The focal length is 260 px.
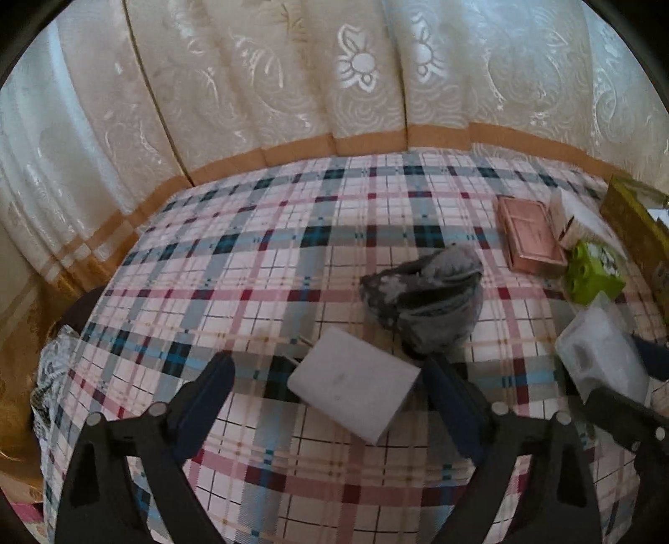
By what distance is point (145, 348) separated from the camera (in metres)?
0.157

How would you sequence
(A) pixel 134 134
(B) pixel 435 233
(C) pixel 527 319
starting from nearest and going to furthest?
1. (C) pixel 527 319
2. (B) pixel 435 233
3. (A) pixel 134 134

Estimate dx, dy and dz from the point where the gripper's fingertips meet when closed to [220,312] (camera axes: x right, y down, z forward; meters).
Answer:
(-0.073, -0.017, 0.033)

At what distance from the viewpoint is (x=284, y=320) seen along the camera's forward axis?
0.493 ft

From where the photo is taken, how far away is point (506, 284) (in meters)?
0.131

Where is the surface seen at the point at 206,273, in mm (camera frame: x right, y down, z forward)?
(-99, -11, 194)

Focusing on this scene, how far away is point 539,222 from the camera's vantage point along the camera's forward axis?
0.137 metres

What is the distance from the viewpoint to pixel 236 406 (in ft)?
0.395

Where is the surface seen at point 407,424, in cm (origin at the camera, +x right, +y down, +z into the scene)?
(3.6, 6.3, 10.0)

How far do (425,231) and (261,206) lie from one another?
156 millimetres

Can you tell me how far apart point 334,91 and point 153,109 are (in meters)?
0.247

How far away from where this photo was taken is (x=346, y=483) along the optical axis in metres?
0.088

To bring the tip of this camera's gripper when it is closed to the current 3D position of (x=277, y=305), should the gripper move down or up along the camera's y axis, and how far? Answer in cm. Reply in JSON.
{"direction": "up", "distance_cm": 2.3}

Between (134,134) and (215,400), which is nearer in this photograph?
(215,400)

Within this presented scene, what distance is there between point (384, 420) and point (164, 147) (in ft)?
1.351

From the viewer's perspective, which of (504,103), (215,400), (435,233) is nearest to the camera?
(215,400)

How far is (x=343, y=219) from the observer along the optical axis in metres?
0.199

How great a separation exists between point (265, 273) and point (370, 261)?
74 millimetres

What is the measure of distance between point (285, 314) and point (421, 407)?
94 millimetres

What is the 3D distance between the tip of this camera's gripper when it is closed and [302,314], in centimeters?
3.1

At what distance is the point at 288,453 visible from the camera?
0.331 feet

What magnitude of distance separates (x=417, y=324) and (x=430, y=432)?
51 mm

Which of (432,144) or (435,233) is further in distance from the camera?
(432,144)

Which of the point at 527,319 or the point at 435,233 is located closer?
the point at 527,319

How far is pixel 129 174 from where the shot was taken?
28.4 cm

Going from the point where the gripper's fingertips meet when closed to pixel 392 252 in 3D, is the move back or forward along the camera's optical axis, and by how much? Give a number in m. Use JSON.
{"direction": "forward", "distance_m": 0.036}

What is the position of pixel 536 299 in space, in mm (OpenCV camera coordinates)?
(129, 8, 118)
